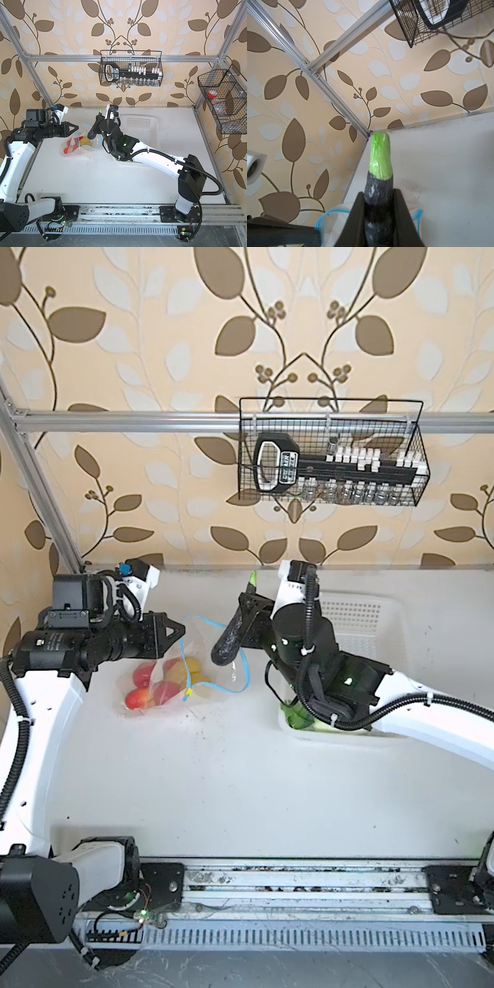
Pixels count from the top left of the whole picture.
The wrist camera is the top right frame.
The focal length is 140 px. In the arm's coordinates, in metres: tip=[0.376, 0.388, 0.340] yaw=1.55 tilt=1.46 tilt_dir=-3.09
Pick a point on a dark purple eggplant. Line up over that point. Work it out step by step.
Dark purple eggplant: pixel (379, 187)
Where the gripper would land: (377, 199)
Gap right in the image ≈ 0.012 m
Gap up in the image ≈ -0.004 m
Image right, in the arm's axes = (cos(yaw), sin(yaw)) = (cos(1.55), sin(1.55)) = (0.021, 1.000)
Image up, in the arm's axes = (-sin(yaw), cos(yaw)) = (-1.000, 0.021)
Move = gap right * image right + gap up * image up = 0.012 * (0.021, 1.000) + (-0.004) * (-1.000, 0.021) = (0.004, 0.012) m
New position = tip + move = (0.376, 0.388) + (0.004, 0.012) = (0.380, 0.400) m
Length of the move = sqrt(0.004^2 + 0.012^2) = 0.013 m
Lined up already (within 0.02 m)? 0.013 < 0.02, so yes
